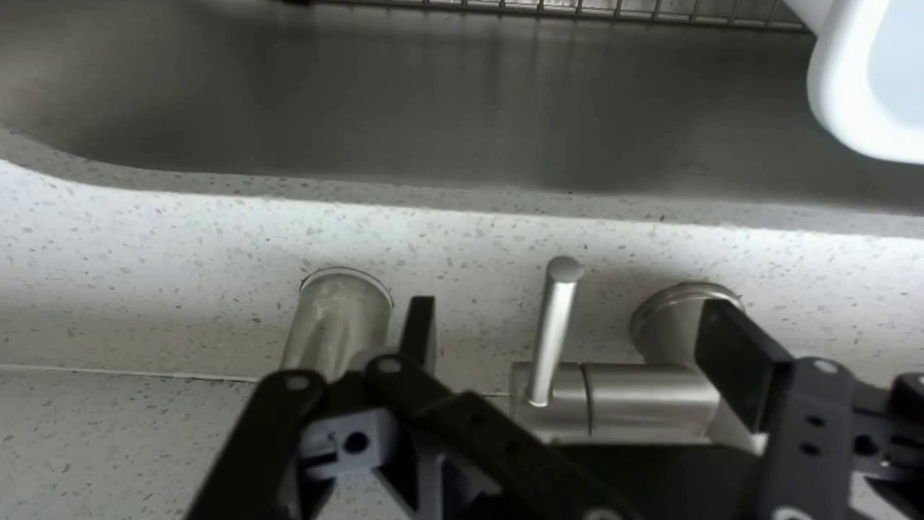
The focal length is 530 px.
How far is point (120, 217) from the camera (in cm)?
23.1
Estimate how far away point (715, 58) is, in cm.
35.1
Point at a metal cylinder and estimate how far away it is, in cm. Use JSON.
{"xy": [341, 318], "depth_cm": 23.0}
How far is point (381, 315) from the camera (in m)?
0.245
